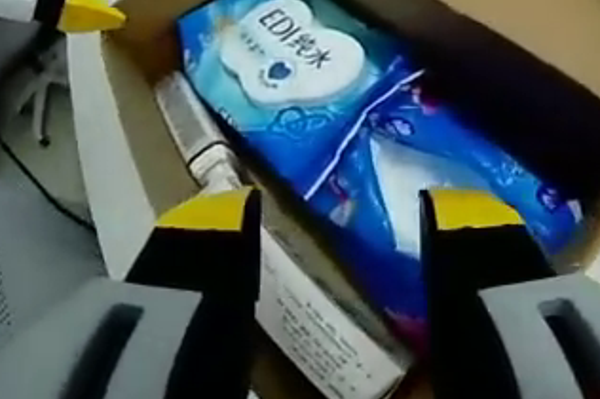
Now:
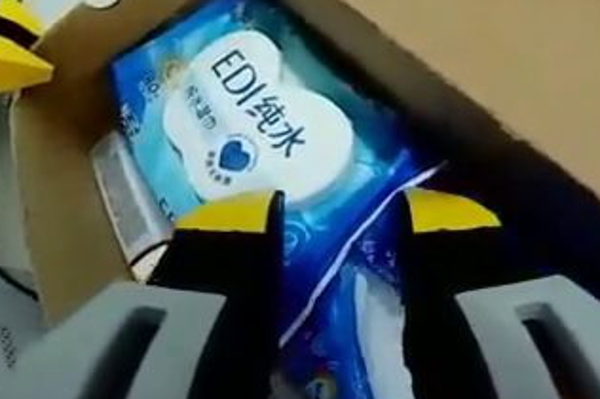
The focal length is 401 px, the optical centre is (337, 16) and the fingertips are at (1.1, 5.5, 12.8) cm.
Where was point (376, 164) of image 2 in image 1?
[381, 73]
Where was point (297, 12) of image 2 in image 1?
out of view
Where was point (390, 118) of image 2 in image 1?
[392, 42]
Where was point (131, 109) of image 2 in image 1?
[192, 53]
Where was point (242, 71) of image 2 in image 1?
[282, 21]
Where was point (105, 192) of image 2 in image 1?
[167, 114]
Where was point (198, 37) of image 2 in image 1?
[246, 2]
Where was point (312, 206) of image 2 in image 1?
[334, 101]
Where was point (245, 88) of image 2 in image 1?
[286, 30]
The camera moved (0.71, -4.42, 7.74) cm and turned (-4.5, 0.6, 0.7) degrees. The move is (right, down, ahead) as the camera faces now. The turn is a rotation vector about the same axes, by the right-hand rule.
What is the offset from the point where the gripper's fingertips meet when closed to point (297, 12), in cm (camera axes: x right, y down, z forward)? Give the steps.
Same point in image 1: out of view, so can't triangulate
Estimated depth ~ 18.5 cm
Right of the camera = (x - centre x) * depth / focal length = (297 - 337) * 18.5 / 401 = -1.8 cm
Down from the camera = (y - centre y) * depth / focal length = (12 - 16) * 18.5 / 401 = -0.2 cm
From the fingertips = (right, down, depth) - fingertips = (-1.8, -0.2, 18.5) - (1.1, 5.5, 12.8) = (-2.9, -5.7, 5.7) cm
Between the fingers? no
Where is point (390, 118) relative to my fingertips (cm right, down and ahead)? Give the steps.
Same point in image 1: (392, 42)
Lens distortion: small
Without the rotation = (392, 42) rotated by (4.5, -0.6, -0.7) degrees = (388, 10)
Disparity in y = 10 - 118 = -108 px
Pixels from centre = 10 - 16 = -6 px
Depth = (focal length * move down - pixels from centre * move ahead) / disparity = (401 * (-4.42) - (-6) * 7.74) / (-108) = (-1772.42 - (-46.44)) / (-108) = -1725.98 / (-108) = 16.0 cm
Right of the camera ~ 2.1 cm
Down from the camera ~ 4.2 cm
From the fingertips = (right, down, depth) - fingertips = (2.1, 4.2, 16.0) - (1.1, 5.5, 12.8) = (1.0, -1.3, 3.2) cm
Between the fingers? no
